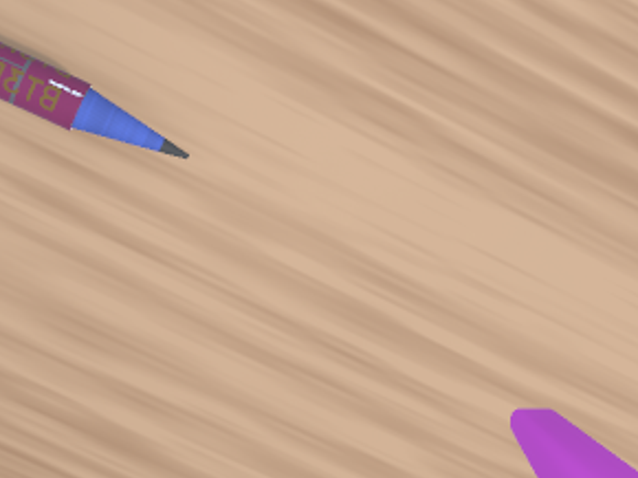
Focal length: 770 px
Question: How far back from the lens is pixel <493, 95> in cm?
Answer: 22.4 cm

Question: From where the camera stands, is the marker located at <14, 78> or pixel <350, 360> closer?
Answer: the marker located at <14, 78>

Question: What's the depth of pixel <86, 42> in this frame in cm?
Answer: 20.1 cm

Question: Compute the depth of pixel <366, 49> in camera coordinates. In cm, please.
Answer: 21.4 cm

